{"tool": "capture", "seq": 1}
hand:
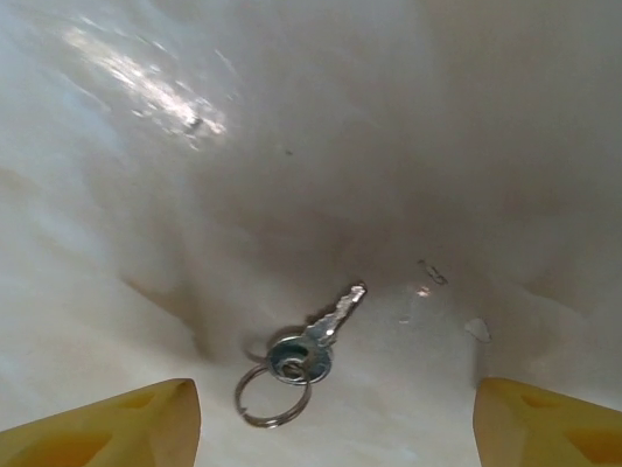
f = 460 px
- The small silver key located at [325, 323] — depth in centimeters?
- Looks like 9.5 centimetres.
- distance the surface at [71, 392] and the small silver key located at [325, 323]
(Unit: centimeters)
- Looks like 6.8 centimetres.
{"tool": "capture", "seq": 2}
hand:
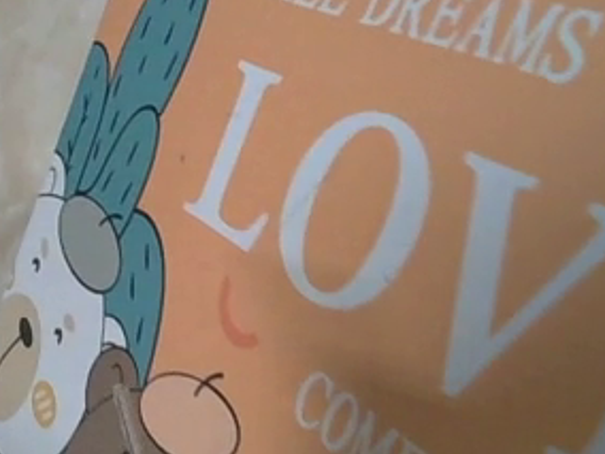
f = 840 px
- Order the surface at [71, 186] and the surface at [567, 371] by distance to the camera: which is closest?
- It's the surface at [567, 371].
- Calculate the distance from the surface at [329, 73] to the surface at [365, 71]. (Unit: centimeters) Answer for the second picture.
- Around 0.6 centimetres, point to point.
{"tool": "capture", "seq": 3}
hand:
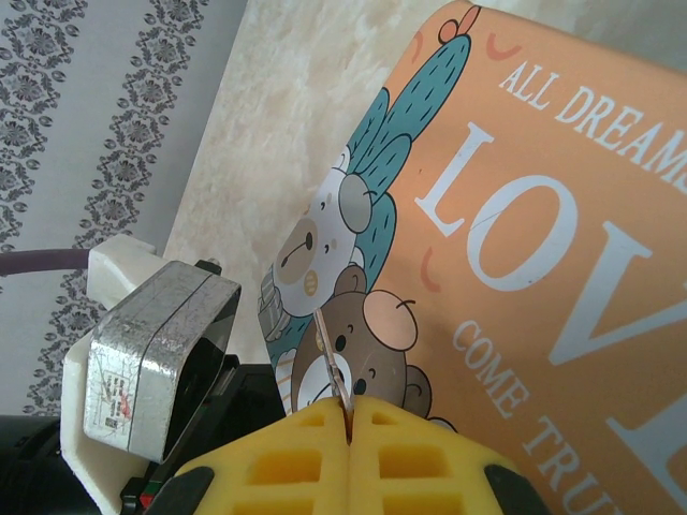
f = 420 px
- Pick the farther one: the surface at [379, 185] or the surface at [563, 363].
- I think the surface at [379, 185].
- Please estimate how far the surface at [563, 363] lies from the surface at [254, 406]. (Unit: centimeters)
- Roughly 12.6 centimetres in a straight line.
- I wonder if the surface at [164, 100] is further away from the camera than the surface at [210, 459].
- Yep.
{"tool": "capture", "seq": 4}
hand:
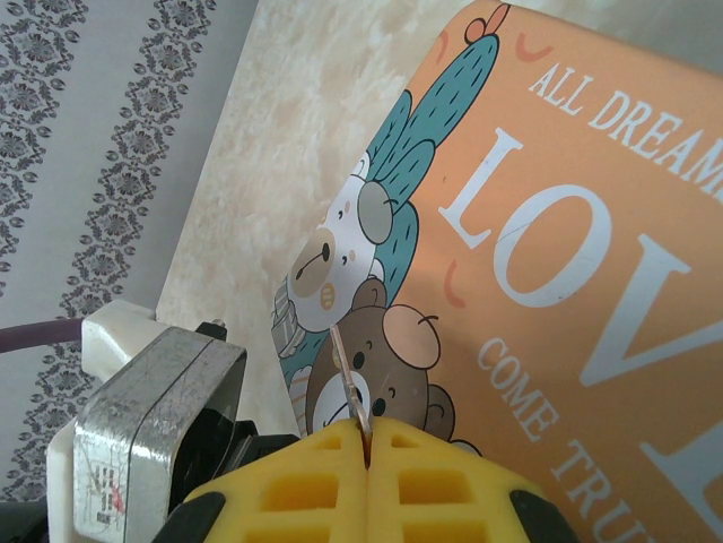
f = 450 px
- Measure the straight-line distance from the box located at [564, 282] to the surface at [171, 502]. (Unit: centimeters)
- My estimate is 9.8 centimetres.
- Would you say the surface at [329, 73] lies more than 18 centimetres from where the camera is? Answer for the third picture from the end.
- Nope.
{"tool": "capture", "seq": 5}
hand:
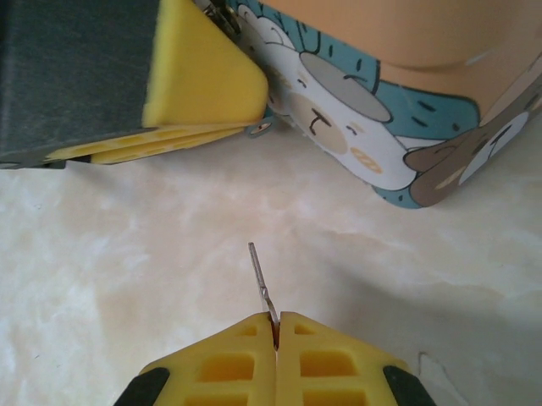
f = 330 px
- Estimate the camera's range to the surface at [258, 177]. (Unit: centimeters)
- Its depth is about 15.0 centimetres.
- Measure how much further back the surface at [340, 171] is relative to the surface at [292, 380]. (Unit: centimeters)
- Something like 7.6 centimetres.
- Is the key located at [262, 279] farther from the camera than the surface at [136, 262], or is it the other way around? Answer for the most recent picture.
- The surface at [136, 262] is more distant.
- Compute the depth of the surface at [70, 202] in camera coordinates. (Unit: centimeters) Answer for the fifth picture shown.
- The camera is 19.7 centimetres from the surface at [70, 202].
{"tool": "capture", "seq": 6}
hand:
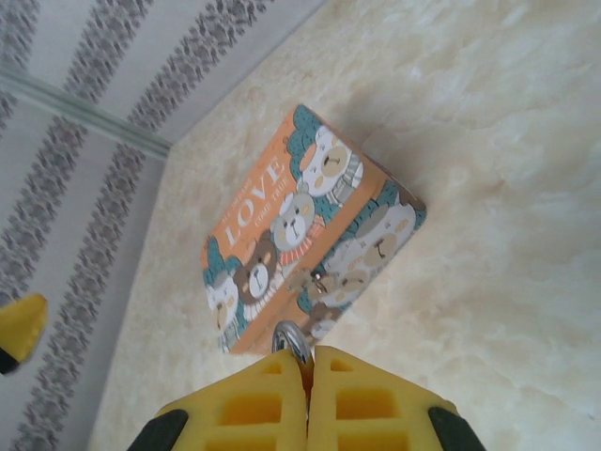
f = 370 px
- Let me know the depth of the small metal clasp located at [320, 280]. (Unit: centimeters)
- The camera is 25.4 centimetres from the small metal clasp located at [320, 280].
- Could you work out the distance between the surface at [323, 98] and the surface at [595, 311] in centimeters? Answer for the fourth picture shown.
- Straight line: 31.7 centimetres.
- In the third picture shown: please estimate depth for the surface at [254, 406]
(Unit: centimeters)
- Roughly 16.8 centimetres.
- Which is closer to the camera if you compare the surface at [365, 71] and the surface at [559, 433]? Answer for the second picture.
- The surface at [559, 433] is closest.
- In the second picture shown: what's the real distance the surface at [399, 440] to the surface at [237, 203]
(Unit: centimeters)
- Somewhere around 4.3 centimetres.
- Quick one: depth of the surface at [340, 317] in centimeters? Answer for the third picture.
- Estimated at 12.8 centimetres.
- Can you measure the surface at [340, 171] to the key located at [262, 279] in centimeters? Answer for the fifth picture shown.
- About 5.3 centimetres.
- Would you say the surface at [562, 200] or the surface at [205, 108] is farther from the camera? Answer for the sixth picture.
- The farther one is the surface at [205, 108].
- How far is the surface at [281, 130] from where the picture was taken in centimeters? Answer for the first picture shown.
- About 7.8 centimetres.
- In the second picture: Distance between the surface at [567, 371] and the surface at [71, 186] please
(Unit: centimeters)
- Estimated: 10.0 centimetres.
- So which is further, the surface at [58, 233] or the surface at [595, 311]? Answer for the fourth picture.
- The surface at [58, 233], I'd say.
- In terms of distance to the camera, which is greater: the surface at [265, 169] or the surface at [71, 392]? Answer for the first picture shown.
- The surface at [71, 392], I'd say.
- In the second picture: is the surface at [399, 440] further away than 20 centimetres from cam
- Nope.
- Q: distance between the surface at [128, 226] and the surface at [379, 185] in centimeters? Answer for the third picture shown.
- About 60.3 centimetres, straight-line.
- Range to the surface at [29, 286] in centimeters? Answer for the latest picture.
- The depth is 70.3 centimetres.
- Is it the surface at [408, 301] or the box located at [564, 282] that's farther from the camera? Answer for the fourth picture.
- The surface at [408, 301] is more distant.
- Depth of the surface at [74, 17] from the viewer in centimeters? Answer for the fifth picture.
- That's 7.4 centimetres.
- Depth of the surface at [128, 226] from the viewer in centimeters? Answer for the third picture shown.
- It's 62.8 centimetres away.
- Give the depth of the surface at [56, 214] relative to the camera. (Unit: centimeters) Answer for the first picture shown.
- Close to 9.2 centimetres.
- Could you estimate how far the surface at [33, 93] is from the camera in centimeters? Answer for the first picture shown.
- Roughly 8.1 centimetres.
